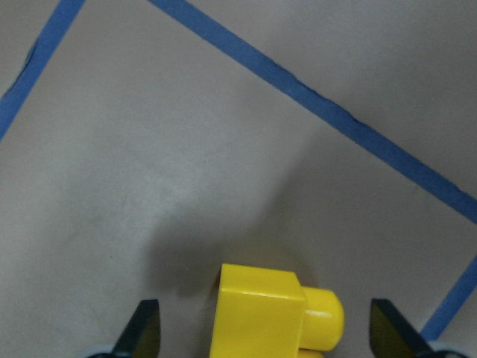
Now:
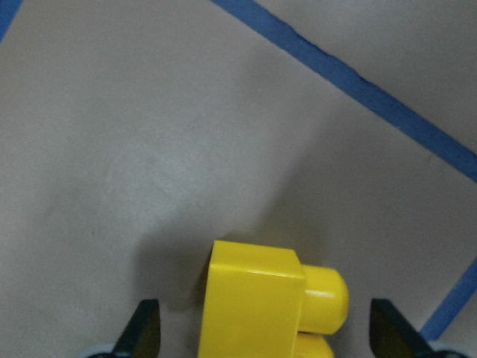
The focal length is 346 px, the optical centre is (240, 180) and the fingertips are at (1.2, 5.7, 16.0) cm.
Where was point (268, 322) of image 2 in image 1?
[272, 339]
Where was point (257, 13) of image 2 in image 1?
[263, 63]
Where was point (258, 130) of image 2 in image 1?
[263, 164]
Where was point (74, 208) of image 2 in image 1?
[94, 234]
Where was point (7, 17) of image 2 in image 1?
[41, 63]
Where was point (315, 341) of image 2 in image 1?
[314, 355]
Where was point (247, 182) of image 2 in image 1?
[252, 210]
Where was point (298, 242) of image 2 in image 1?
[297, 264]
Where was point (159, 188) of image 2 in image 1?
[173, 216]
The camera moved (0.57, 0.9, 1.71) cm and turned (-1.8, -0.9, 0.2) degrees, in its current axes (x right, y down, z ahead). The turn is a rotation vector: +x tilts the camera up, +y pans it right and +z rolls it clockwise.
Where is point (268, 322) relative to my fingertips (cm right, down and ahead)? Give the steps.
Same point in image 1: (272, 339)
Lens distortion: small, but the point shifts too little to triangulate reliably
Depth by eye ≈ 13.2 cm
Right of the camera = (x − centre x) × depth / focal length = (268 − 240) × 13.2 / 346 = 1.1 cm
Down from the camera = (y − centre y) × depth / focal length = (322 − 180) × 13.2 / 346 = 5.4 cm
Offset = (right, down, depth) − fingertips = (1.1, 5.4, 13.2) − (1.2, 5.7, 16.0) = (-0.1, -0.3, -2.8) cm
Would closing now pinch that exact spot? maybe
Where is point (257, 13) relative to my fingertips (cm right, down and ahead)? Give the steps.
Same point in image 1: (263, 63)
Lens distortion: small
With the camera's turn undone = (263, 63) rotated by (1.8, 0.9, -0.2) degrees = (268, 51)
Disparity in y = 51 − 13 = 38 px
Pixels from centre = 51 − 180 = -129 px
Depth = (focal length × move down − pixels from centre × move ahead) / disparity = (346 × 0.9 − (-129) × 1.71) / 38 = (311.4 − (-220.59)) / 38 = 531.99 / 38 = 14.0 cm
Right of the camera = (x − centre x) × depth / focal length = (257 − 240) × 14.0 / 346 = 0.7 cm
Down from the camera = (y − centre y) × depth / focal length = (13 − 180) × 14.0 / 346 = -6.8 cm
Offset = (right, down, depth) − fingertips = (0.7, -6.8, 14.0) − (1.2, 5.7, 16.0) = (-0.5, -12.5, -2.0) cm
Would closing now pinch that exact spot? no
